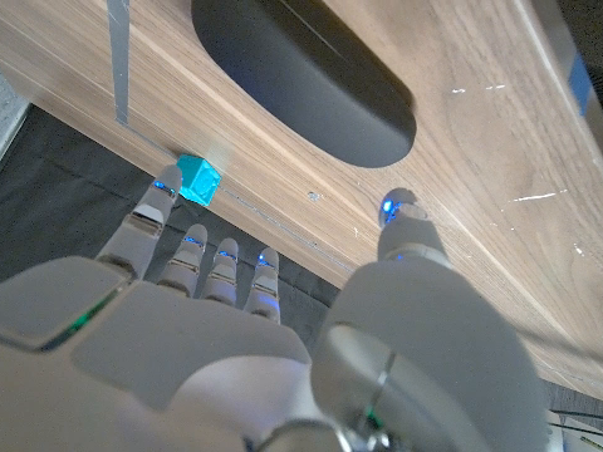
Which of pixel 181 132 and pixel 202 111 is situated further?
pixel 181 132

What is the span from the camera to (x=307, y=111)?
0.613 feet

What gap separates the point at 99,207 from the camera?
2.306 feet

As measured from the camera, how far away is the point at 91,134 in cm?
56.4

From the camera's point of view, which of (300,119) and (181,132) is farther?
(181,132)

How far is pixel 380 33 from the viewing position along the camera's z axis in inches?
6.38

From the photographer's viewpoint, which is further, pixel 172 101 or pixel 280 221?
pixel 280 221

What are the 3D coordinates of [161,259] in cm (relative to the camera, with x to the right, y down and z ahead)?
(-42.2, 9.2, 79.0)

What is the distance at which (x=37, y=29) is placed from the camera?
0.929 feet

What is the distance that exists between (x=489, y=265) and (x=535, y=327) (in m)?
0.240

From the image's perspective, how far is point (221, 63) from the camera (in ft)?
0.593

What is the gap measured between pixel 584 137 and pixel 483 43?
8.2cm

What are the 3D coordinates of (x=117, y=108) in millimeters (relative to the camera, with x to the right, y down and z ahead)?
(-275, -162, 389)

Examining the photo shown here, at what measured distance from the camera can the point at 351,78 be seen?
0.167 m

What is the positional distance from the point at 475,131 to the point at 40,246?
91.6cm

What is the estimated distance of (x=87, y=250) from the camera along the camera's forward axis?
0.699 m

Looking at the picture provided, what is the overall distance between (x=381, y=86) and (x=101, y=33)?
10.45 inches
